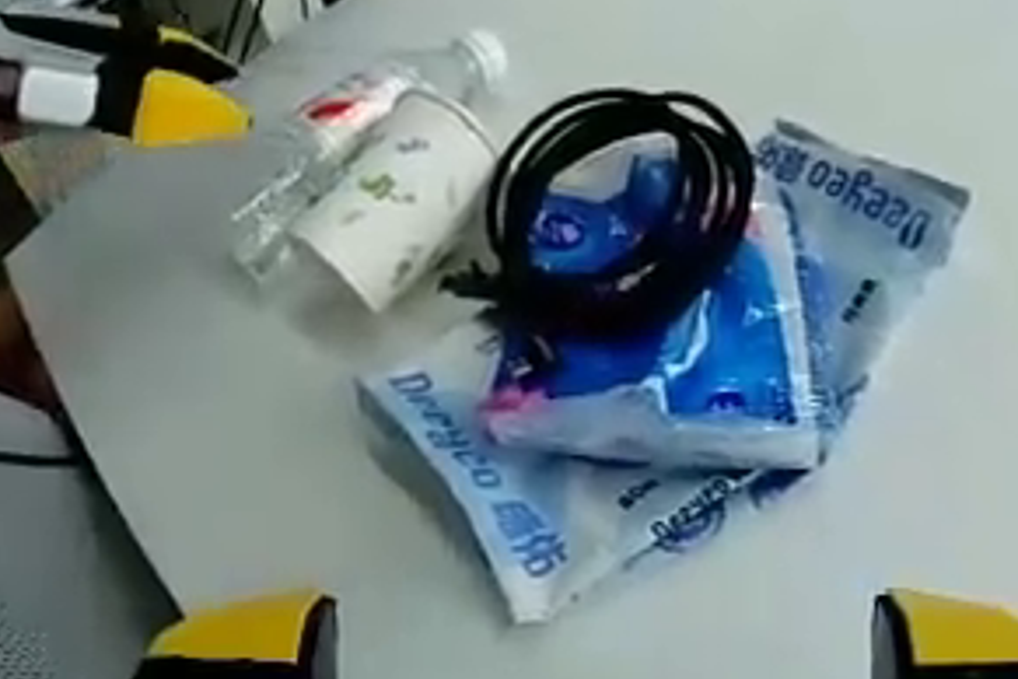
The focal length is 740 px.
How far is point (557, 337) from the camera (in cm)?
25.4
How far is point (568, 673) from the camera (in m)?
0.19
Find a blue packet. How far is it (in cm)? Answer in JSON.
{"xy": [554, 523], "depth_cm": 21.2}
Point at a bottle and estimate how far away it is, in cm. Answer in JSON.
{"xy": [327, 127], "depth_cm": 32.6}
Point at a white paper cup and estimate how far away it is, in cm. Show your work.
Pixel: (404, 197)
Edges: (337, 275), (473, 115)
Size in pixels = √((473 − 337)² + (275 − 115)²) = 210 px
Real size ≈ 8.4 cm
Depth = focal length × real size ÷ size in pixels = 740 × 8.4 ÷ 210 = 29.6 cm
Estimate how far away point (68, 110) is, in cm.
22.6
